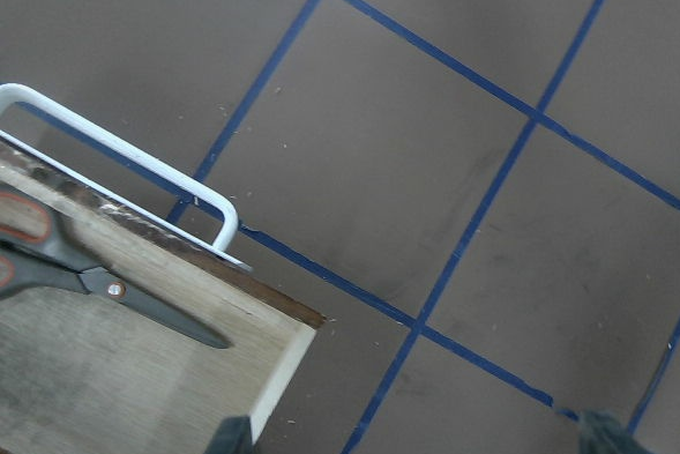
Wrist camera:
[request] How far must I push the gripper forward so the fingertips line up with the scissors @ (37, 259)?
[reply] about 7.1 inches
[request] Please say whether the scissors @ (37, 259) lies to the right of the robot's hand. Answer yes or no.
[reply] no
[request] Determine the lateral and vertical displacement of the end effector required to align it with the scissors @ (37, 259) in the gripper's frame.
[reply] 8.9 inches left, 0.9 inches up
